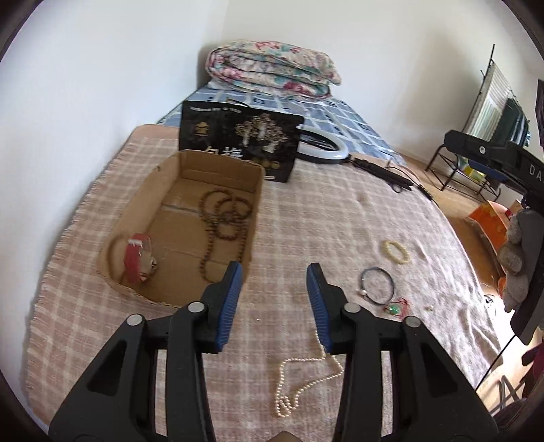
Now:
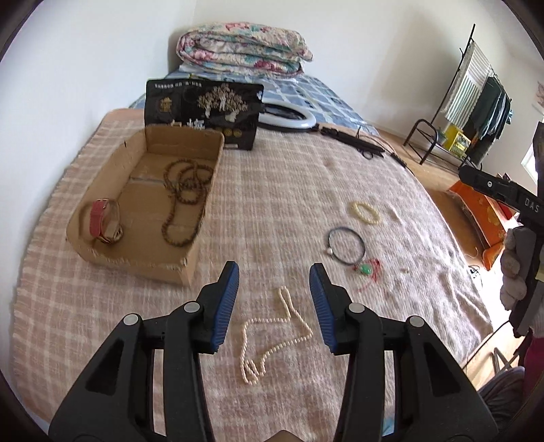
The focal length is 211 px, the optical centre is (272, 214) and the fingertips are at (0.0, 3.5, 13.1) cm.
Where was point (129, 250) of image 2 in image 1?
[165, 285]
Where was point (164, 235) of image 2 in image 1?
[202, 272]
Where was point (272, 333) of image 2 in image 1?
[306, 372]
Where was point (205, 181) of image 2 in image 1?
[244, 216]
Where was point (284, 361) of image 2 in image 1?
[315, 397]
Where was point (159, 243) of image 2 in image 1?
[196, 280]
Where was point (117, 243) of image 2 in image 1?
[152, 278]
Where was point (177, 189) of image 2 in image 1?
[214, 222]
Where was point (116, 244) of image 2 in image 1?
[151, 279]
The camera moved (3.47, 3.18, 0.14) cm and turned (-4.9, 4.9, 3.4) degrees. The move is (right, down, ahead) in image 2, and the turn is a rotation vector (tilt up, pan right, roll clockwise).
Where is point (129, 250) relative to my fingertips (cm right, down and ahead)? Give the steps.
Same point in image 1: (165, 285)
Lens distortion: too large to triangulate
Depth by eye ≈ 22.6 cm
Right of the camera ≈ -18.8 cm
Down from the camera ≈ 4.7 cm
Offset = (right, down, depth) - fingertips = (-18.8, 4.7, 22.6) - (0.0, 3.5, 13.1) = (-18.8, 1.2, 9.5) cm
Would closing now pinch that exact spot? no
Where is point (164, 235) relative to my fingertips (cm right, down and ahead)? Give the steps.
Same point in image 1: (202, 272)
Lens distortion: too large to triangulate
Depth by eye ≈ 25.4 cm
Right of the camera ≈ -14.5 cm
Down from the camera ≈ 2.8 cm
Offset = (right, down, depth) - fingertips = (-14.5, 2.8, 25.4) - (0.0, 3.5, 13.1) = (-14.5, -0.7, 12.3) cm
Would closing now pinch that exact spot? no
